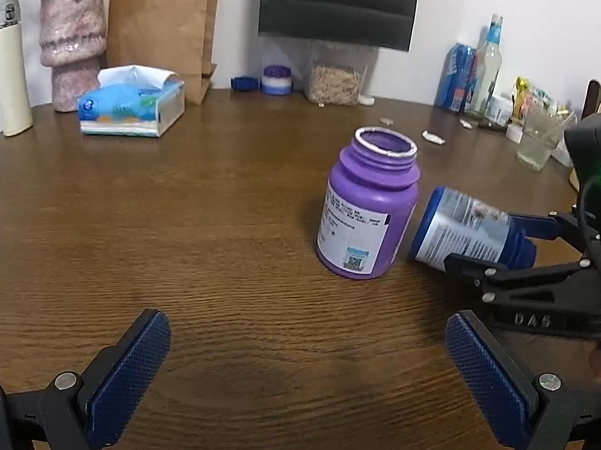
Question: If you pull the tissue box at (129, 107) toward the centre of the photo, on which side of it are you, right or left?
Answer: right

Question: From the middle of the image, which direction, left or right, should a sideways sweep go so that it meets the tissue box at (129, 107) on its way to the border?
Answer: left

